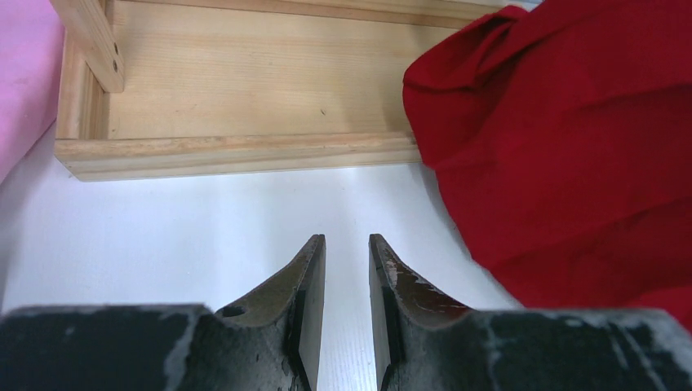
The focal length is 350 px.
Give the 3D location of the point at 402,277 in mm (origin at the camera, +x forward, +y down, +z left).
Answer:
(96, 22, -14)

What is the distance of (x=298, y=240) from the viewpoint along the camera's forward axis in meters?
0.36

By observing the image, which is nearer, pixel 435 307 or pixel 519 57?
pixel 435 307

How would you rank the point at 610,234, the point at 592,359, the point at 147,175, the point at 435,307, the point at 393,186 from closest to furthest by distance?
the point at 592,359, the point at 435,307, the point at 610,234, the point at 147,175, the point at 393,186

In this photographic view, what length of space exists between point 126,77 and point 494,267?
42.6 cm

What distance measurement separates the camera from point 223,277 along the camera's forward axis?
32.5cm

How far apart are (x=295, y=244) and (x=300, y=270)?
259 mm

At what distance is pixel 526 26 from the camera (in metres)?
0.25

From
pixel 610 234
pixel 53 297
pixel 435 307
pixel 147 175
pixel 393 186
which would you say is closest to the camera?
pixel 435 307

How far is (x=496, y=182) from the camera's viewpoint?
12.38 inches

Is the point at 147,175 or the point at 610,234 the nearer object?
the point at 610,234

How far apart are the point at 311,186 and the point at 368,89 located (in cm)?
15.5

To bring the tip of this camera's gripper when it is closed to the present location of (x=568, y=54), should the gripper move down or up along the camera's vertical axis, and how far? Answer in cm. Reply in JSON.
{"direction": "up", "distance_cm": 11.5}

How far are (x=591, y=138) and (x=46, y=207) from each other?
0.45 meters

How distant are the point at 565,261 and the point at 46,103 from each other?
46.8 cm

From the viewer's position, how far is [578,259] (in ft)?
0.96

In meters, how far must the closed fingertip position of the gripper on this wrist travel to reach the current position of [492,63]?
0.21

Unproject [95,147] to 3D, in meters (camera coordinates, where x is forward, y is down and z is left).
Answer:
(0.284, -0.040, 0.208)

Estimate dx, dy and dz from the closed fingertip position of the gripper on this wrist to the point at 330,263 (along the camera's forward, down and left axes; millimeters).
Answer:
(208, 49, 19)

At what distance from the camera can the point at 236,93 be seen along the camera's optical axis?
0.39 m

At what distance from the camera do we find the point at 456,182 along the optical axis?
348mm

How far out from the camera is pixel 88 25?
0.944ft

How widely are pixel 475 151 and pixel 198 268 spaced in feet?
0.89

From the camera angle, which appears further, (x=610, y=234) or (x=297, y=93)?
(x=297, y=93)

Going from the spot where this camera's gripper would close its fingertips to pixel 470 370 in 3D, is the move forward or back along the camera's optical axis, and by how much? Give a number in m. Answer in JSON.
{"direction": "back", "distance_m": 0.111}

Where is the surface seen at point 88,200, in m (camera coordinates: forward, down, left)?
(0.316, 0.004, 0.238)

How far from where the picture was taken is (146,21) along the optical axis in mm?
393
